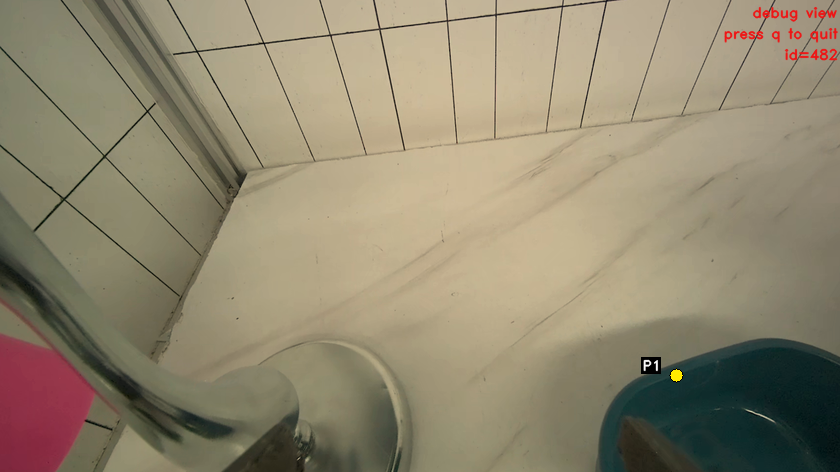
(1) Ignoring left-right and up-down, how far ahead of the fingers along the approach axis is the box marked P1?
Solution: 8.1 cm
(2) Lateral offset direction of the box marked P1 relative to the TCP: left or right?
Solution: Right
